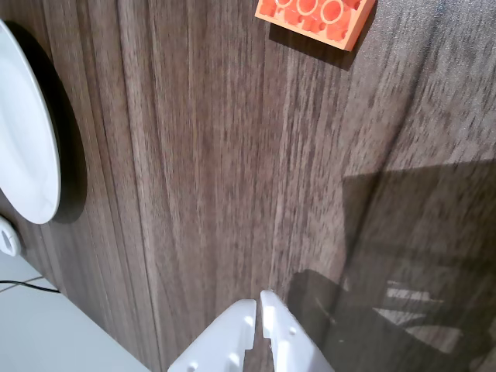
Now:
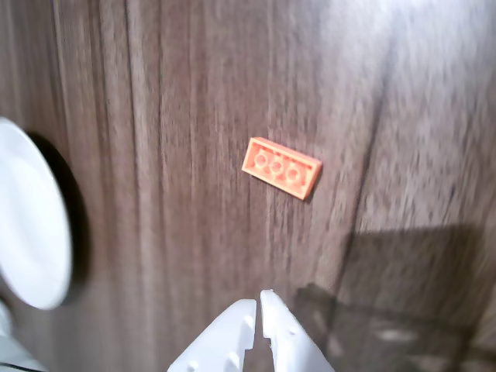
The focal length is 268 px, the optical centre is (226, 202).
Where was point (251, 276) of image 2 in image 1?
[260, 180]
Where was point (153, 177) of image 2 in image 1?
[141, 58]
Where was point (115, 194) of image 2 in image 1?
[100, 89]
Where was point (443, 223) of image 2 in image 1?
out of view
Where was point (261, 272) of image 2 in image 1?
[275, 172]
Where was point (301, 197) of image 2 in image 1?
[342, 48]
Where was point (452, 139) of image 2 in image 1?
out of view
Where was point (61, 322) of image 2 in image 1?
[62, 240]
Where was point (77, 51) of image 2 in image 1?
out of view
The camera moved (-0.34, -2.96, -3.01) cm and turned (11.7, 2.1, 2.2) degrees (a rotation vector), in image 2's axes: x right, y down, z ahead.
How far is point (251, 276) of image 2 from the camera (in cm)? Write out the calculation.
Match in image 1: (260, 180)
Lens distortion: small
Corrected for the turn = (260, 180) rotated by (-11.7, -2.1, -2.2) degrees = (250, 234)
Disparity in y = 234 − 276 = -42 px
Pixels from centre = 234 − 202 = 32 px
Depth = (focal length × move down − pixels from centre × move ahead) / disparity = (268 × (-2.96) − 32 × (-3.01)) / (-42) = (-793.28 − (-96.32)) / (-42) = -696.96 / (-42) = 16.6 cm
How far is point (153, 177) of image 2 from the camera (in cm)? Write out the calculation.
Match in image 1: (141, 58)
Lens distortion: small
Corrected for the turn = (141, 58) rotated by (-11.7, -2.1, -2.2) degrees = (133, 124)
Disparity in y = 124 − 177 = -53 px
Pixels from centre = 124 − 202 = -78 px
Depth = (focal length × move down − pixels from centre × move ahead) / disparity = (268 × (-2.96) − (-78) × (-3.01)) / (-53) = (-793.28 − 234.78) / (-53) = -1028.06 / (-53) = 19.4 cm
